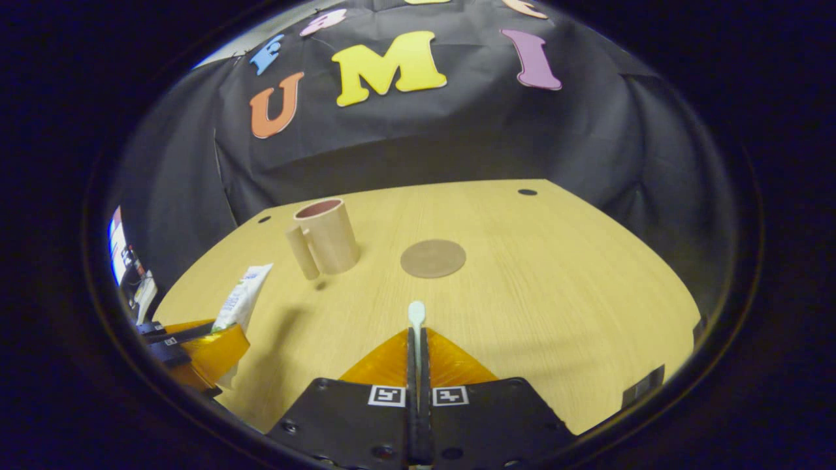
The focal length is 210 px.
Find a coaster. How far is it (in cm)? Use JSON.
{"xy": [434, 258], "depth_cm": 29.8}
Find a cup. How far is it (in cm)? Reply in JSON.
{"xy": [324, 237], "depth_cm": 26.5}
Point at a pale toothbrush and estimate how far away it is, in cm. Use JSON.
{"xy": [416, 318], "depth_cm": 14.0}
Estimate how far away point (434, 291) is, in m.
0.242
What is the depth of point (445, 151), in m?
0.578
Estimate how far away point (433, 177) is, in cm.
63.2
